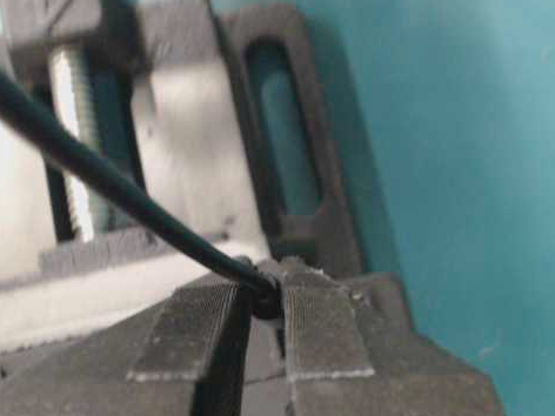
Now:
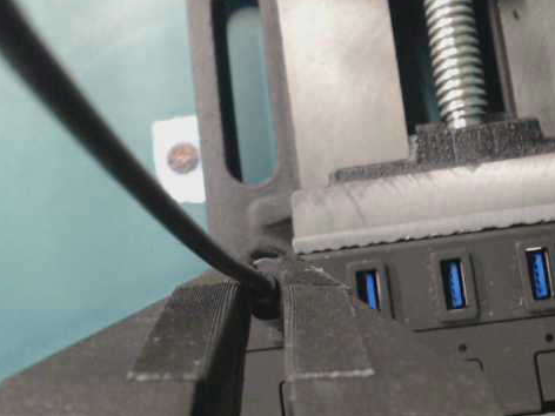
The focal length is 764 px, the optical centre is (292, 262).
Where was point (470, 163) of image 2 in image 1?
[84, 274]
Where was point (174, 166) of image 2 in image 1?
out of view
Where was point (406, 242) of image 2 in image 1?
[25, 351]
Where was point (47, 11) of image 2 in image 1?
out of view
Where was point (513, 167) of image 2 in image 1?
[118, 275]
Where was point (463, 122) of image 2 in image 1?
[90, 236]
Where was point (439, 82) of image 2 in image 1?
[69, 200]
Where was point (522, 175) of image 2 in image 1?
[126, 281]
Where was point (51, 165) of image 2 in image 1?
out of view
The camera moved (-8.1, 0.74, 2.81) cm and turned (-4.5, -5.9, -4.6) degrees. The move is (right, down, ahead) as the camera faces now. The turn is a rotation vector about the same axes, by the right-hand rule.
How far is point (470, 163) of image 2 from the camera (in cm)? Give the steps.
Match in image 1: (84, 274)
Lens distortion: small
Corrected for the turn = (84, 274) rotated by (4.5, 5.9, 4.6) degrees = (168, 201)
Parallax in x = 168 - 470 = -302 px
Pixels from centre = 168 - 292 = -124 px
Depth = (focal length * move right - pixels from centre * move ahead) / parallax = (764 * (-8.1) - (-124) * 2.81) / (-302) = (-6188.4 - (-348.44)) / (-302) = -5839.96 / (-302) = 19.3 cm
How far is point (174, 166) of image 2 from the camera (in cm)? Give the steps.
Match in image 1: out of view, so can't triangulate
Depth ~ 25.5 cm
